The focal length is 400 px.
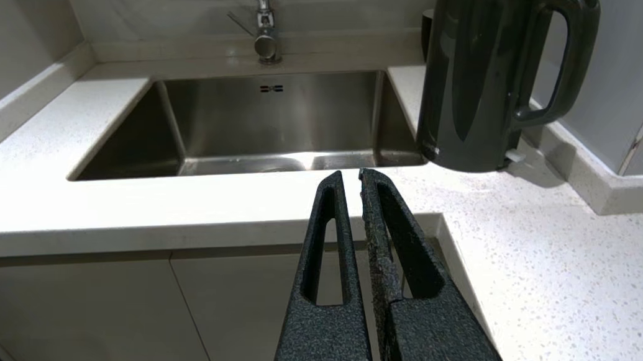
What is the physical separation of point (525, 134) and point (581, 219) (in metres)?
0.173

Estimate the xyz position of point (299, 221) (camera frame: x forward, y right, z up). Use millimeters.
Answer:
(450, -25, -47)

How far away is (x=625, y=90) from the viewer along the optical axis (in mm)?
408

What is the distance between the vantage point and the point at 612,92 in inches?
16.72

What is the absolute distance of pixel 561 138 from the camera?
0.491m

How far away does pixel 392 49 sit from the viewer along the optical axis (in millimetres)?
855

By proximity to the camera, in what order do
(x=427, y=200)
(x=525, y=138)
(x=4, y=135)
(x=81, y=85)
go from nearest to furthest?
(x=427, y=200) → (x=525, y=138) → (x=4, y=135) → (x=81, y=85)

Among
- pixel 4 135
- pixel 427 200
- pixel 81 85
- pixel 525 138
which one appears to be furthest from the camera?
pixel 81 85

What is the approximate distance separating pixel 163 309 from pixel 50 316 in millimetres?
156

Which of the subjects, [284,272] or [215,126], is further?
[215,126]

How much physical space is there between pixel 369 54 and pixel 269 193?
482 mm

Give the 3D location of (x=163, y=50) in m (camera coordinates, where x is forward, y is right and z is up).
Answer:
(0.867, -0.341, 0.279)

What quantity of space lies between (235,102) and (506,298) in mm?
665

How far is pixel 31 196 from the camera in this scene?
1.614ft

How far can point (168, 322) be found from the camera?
1.835ft

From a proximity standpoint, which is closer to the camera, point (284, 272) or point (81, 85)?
point (284, 272)

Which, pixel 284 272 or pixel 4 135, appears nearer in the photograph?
pixel 284 272

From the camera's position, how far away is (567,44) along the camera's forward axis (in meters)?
0.387

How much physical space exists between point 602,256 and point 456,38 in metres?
0.269

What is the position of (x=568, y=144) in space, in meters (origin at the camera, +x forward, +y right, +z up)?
(0.478, 0.298, 0.043)

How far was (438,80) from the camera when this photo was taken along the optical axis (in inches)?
19.02

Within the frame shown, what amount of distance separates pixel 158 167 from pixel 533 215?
665mm

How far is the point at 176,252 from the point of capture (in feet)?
1.567
